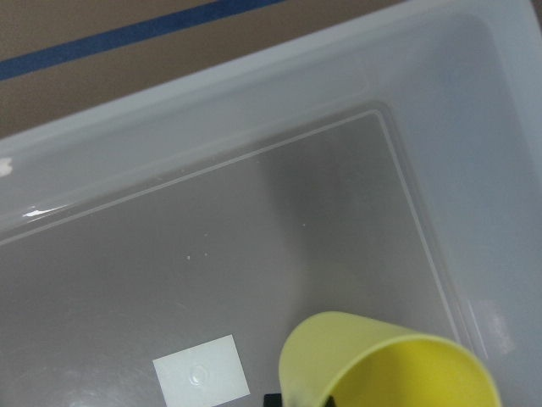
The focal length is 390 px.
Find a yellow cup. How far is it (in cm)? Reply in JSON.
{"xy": [341, 359], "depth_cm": 16.5}
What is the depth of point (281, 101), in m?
0.173
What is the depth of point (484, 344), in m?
0.227
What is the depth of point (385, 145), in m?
0.224
